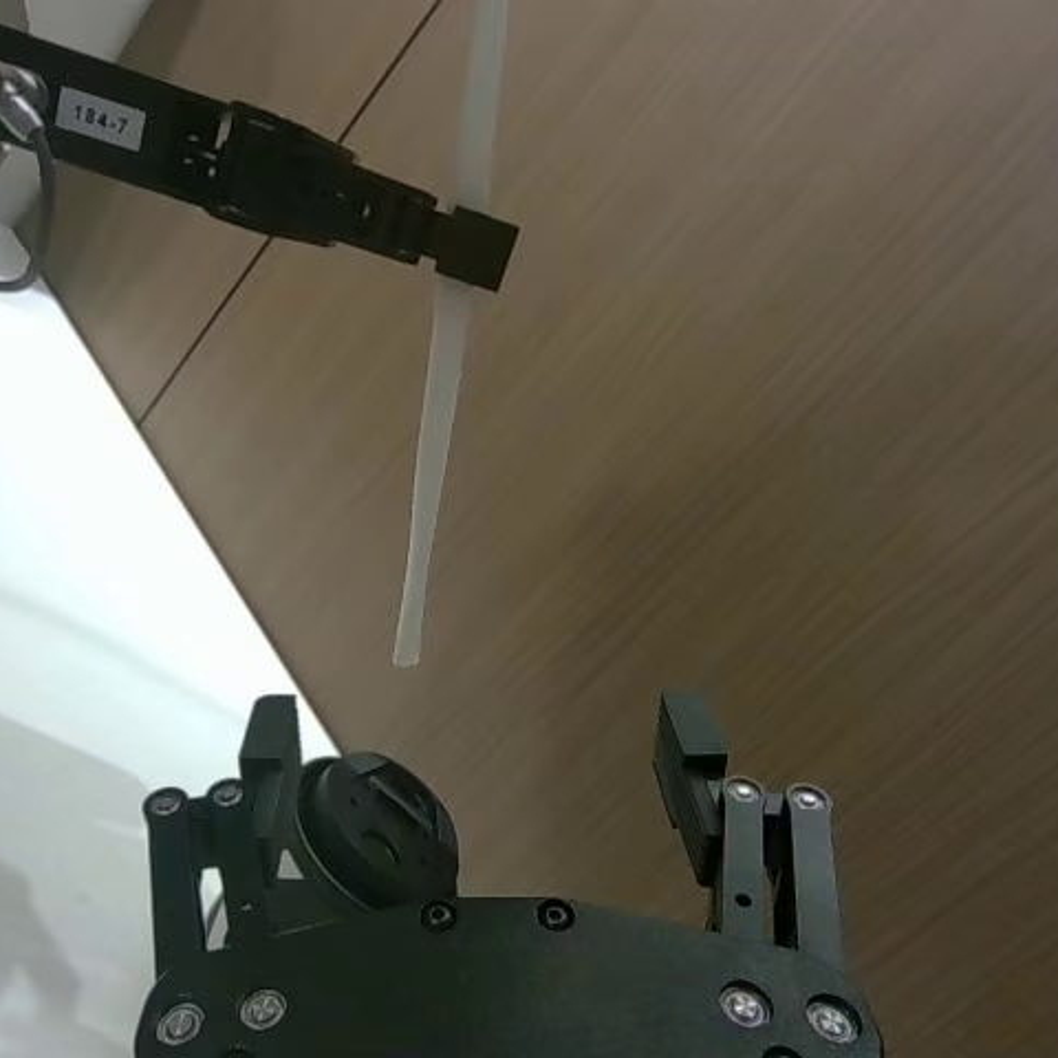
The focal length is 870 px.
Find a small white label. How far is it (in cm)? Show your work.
Position in the image: (91, 115)
Opposite edges: (58, 106), (142, 132)
Apparent size = √((142 − 58)² + (132 − 106)²) = 88 px
True size ≈ 2.1 cm
Distance from the camera = focal length × true size ÷ apparent size = 870 × 2.1 ÷ 88 = 20.8 cm
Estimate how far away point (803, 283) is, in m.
0.47
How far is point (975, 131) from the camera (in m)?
0.43
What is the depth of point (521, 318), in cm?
56.6
